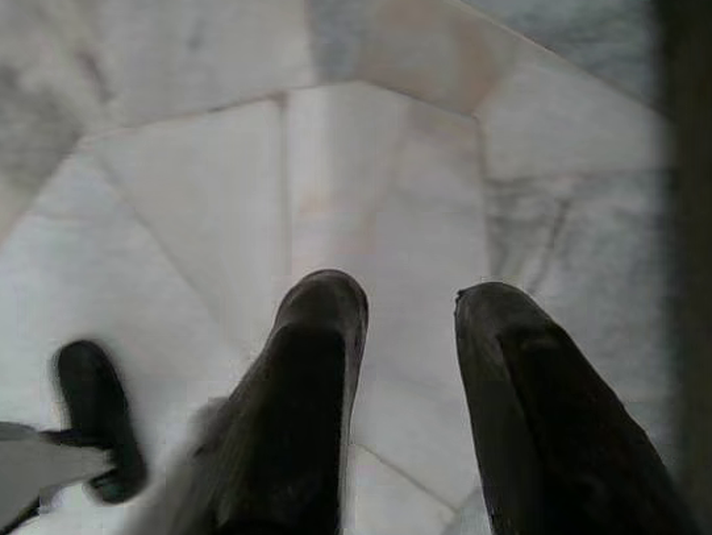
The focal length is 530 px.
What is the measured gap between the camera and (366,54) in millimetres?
658

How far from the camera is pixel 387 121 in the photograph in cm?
65.9

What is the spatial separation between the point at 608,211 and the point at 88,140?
0.650 meters

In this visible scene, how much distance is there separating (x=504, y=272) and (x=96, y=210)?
0.505 meters

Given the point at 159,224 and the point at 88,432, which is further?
the point at 159,224

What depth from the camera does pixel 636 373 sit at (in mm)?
678

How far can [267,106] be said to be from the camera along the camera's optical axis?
0.654 meters

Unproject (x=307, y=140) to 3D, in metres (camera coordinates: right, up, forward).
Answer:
(-0.060, 0.156, 0.656)

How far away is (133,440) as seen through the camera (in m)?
0.587

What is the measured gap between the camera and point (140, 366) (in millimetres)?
652

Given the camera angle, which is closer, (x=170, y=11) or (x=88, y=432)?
(x=88, y=432)

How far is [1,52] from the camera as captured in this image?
644mm

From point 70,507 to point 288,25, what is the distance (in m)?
0.644

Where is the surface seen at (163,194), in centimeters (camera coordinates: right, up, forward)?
(-23.2, 8.8, 65.0)

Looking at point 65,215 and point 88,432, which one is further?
point 65,215

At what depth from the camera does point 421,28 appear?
660mm

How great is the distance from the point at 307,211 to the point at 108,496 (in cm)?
38.0

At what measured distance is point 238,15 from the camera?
651mm

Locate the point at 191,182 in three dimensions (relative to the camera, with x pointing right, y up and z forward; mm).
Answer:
(-199, 103, 651)

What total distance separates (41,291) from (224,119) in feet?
0.988

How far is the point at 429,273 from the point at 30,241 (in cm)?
48.2
